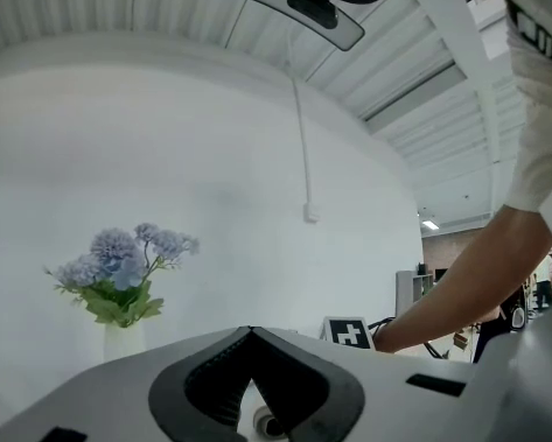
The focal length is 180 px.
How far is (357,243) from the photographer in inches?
44.17

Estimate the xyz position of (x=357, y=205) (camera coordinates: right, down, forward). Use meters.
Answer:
(0.580, -0.114, 1.226)

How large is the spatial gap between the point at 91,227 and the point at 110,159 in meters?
0.287

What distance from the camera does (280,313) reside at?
0.712 metres

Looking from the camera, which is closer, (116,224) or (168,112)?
(116,224)

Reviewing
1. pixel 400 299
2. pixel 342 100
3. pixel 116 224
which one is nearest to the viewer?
pixel 116 224

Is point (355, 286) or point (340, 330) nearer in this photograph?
point (340, 330)

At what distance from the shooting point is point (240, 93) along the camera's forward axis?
3.103 ft

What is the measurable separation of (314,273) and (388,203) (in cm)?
115.0

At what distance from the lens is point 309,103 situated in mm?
1295

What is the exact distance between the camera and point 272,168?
898 millimetres

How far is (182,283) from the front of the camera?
542 mm

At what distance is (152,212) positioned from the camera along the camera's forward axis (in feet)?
1.806

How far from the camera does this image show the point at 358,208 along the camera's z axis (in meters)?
1.225

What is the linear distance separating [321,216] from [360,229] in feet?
1.221

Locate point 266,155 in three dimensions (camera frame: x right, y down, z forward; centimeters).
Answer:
(-4.3, -34.2, 90.2)

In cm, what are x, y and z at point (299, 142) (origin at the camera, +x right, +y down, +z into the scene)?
(15.1, -48.5, 106.8)

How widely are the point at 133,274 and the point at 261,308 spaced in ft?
1.972

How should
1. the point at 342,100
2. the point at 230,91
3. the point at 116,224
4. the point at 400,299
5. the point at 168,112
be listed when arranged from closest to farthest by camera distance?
the point at 116,224
the point at 168,112
the point at 230,91
the point at 400,299
the point at 342,100

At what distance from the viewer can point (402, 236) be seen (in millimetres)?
1561

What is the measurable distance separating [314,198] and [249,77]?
0.937m

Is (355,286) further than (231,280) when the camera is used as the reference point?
Yes

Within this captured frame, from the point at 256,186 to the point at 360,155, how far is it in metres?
1.120
